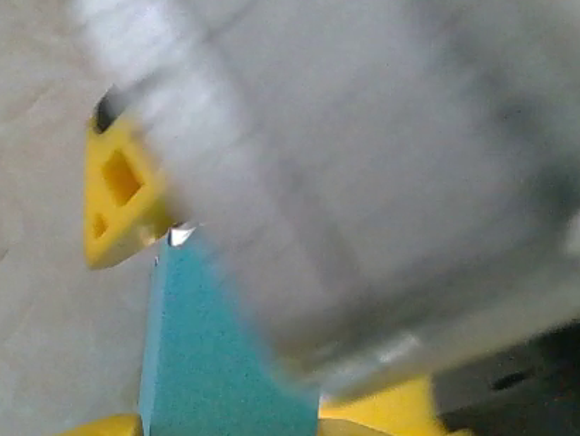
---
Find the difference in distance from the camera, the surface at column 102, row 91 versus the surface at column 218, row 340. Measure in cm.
12.7 centimeters
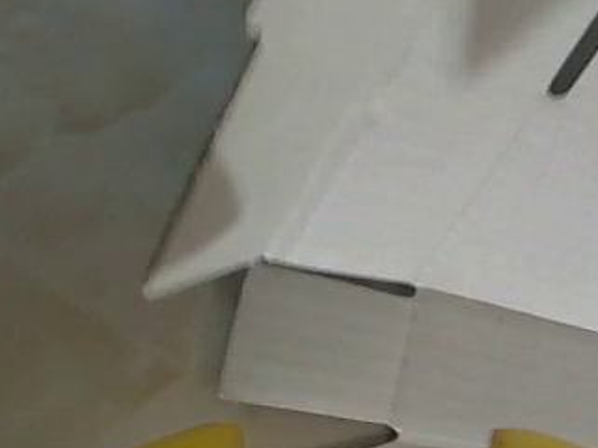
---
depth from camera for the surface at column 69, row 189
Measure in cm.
12.1 centimeters
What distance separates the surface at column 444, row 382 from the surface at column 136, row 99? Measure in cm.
7.8 centimeters
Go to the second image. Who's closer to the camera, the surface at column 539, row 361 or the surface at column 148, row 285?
the surface at column 148, row 285
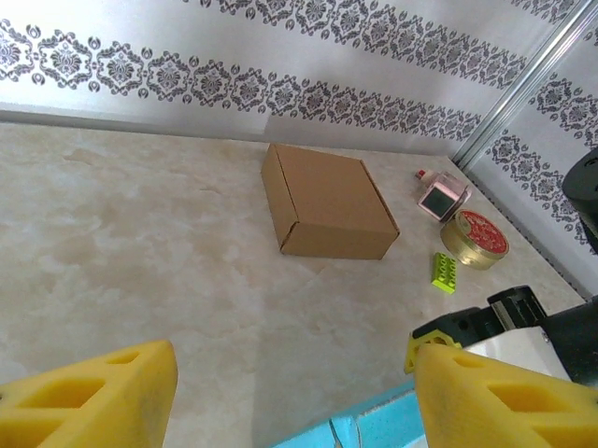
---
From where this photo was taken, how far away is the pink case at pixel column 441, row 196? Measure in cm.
61.0 centimeters
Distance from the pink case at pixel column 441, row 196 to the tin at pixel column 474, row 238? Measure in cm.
9.1 centimeters
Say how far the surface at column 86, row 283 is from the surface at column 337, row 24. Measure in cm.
47.4 centimeters
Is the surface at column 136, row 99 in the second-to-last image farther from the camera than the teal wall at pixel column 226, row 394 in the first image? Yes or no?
yes
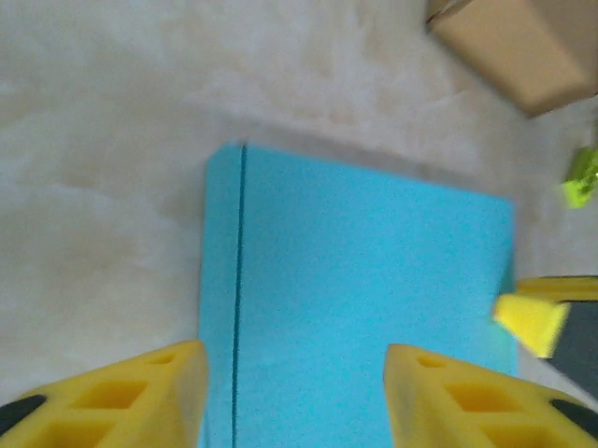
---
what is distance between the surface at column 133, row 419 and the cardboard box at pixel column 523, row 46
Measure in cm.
30.4 centimeters
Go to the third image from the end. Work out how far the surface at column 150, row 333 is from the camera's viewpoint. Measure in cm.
12.4 centimeters
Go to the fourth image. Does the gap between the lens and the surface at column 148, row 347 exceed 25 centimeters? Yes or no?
no
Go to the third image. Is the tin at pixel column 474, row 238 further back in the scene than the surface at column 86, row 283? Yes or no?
yes
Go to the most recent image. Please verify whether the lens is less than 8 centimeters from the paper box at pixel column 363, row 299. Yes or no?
no
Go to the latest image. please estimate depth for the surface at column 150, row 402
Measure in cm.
6.2 centimeters
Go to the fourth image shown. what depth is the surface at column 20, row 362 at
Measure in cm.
11.8 centimeters
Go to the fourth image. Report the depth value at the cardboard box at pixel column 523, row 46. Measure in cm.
24.7 centimeters
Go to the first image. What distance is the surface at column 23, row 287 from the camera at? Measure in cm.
19.4 centimeters
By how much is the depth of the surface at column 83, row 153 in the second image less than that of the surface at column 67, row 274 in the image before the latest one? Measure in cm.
20.9 centimeters
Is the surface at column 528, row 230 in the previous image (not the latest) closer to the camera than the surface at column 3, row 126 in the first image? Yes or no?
no
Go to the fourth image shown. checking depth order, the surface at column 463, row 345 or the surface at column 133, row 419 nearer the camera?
the surface at column 133, row 419
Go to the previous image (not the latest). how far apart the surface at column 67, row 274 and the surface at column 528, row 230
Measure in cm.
83.5 centimeters
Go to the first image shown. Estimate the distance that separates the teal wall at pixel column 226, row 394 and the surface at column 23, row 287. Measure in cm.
13.9 centimeters
